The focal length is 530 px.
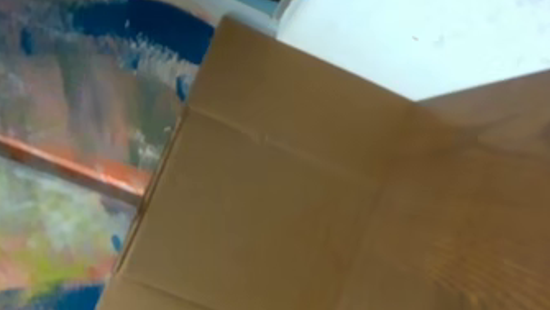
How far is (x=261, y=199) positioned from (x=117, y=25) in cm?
48.4

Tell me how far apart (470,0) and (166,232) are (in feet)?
2.529

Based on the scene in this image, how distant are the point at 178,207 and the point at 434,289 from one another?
57.0cm

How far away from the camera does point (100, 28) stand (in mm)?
1138

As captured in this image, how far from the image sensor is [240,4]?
1178mm

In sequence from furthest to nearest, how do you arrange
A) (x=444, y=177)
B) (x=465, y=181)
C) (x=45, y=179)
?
(x=45, y=179)
(x=444, y=177)
(x=465, y=181)

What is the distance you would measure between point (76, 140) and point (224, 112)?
0.316m

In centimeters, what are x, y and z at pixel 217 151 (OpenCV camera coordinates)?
(-12.4, -0.7, 116.4)

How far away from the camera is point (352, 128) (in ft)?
3.978

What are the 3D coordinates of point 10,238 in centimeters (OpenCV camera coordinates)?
(-55.0, 17.5, 111.7)

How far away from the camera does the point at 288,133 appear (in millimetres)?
1188

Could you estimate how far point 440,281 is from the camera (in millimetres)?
822

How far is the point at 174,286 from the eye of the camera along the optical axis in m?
1.153

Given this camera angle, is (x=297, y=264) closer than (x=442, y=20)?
No

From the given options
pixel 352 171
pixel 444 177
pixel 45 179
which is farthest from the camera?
pixel 352 171

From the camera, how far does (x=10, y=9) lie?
111.1cm

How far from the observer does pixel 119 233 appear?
1149 millimetres

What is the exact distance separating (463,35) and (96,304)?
904mm

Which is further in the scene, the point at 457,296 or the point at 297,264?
the point at 297,264

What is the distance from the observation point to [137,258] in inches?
44.92

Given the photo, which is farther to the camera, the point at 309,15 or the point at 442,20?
the point at 309,15

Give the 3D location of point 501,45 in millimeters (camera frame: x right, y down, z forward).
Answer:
(323, -157, 751)

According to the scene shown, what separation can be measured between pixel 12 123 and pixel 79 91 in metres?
0.151
